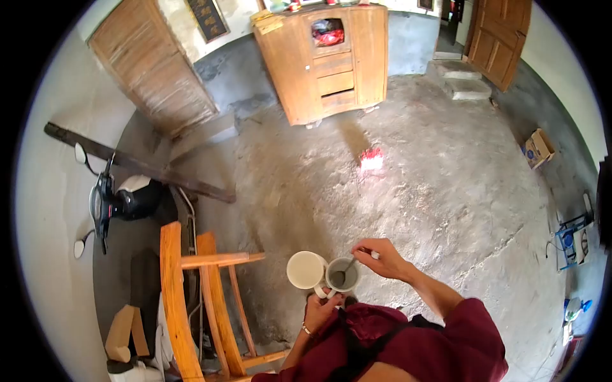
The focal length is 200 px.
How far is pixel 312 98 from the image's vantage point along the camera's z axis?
61.28 inches

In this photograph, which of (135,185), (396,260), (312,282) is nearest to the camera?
(396,260)

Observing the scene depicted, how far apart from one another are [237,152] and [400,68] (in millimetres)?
2235

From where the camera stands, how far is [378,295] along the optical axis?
3.903ft

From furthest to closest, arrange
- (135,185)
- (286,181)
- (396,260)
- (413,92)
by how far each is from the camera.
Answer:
(413,92) > (286,181) > (135,185) > (396,260)

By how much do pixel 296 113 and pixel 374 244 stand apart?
1636 mm

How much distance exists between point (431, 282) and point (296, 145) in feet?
5.79

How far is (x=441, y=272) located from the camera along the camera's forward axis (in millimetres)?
1153

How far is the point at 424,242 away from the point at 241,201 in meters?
1.58

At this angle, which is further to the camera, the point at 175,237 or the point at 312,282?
the point at 175,237

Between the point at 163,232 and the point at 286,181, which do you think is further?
the point at 286,181

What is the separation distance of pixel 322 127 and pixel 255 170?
0.80m

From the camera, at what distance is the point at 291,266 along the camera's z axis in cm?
43.7

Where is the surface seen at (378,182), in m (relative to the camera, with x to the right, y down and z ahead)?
(0.523, -0.173, 1.547)

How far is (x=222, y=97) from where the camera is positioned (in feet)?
5.72

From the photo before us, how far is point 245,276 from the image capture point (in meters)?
1.44

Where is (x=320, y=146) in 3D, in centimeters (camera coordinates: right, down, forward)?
(4.8, -54.2, 178.3)

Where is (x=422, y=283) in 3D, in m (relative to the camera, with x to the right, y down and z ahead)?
(0.213, 0.159, 0.324)

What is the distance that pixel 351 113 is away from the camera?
6.152 feet

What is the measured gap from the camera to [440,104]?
1.76 m

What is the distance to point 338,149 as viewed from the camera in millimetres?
1735

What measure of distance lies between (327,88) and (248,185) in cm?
114.8

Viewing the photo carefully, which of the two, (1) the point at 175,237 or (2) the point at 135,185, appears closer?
(1) the point at 175,237
